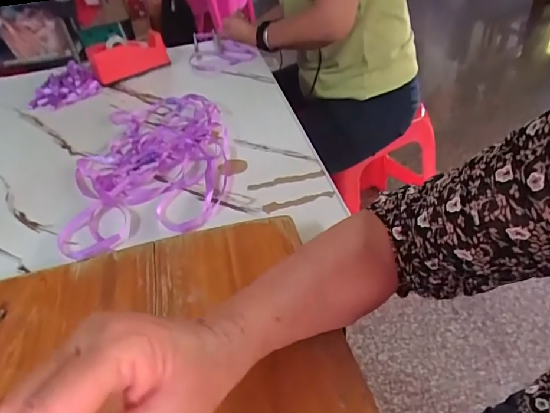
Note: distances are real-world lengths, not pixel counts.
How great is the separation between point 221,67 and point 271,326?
77.7 cm

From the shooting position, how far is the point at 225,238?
0.424 meters

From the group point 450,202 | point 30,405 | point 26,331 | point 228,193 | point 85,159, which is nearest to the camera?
point 30,405

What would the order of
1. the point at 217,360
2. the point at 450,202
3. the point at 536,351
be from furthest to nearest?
the point at 536,351
the point at 450,202
the point at 217,360

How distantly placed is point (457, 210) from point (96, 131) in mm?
610

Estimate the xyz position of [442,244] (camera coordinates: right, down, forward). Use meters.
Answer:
(0.126, 0.029, 0.323)

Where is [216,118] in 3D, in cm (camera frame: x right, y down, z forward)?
(-9.6, -14.4, 69.9)

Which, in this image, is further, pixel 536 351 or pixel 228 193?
pixel 536 351

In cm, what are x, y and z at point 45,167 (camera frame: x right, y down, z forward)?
(-35.1, -5.9, 65.6)

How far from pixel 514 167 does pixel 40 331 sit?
1.267ft

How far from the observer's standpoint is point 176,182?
593 mm

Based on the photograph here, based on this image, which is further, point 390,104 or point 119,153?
point 390,104

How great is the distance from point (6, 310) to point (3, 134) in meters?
0.522

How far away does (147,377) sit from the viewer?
0.628ft

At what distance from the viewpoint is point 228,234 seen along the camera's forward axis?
429mm

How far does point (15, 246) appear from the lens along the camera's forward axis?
1.721 feet

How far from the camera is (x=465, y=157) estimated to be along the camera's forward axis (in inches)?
78.89

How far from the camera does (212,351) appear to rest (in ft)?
0.712

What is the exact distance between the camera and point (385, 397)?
3.453 feet

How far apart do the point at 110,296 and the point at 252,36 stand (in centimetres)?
85.3

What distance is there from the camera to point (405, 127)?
108.3 cm

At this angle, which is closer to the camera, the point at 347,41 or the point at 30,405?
the point at 30,405

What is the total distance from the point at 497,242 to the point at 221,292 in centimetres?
22.5
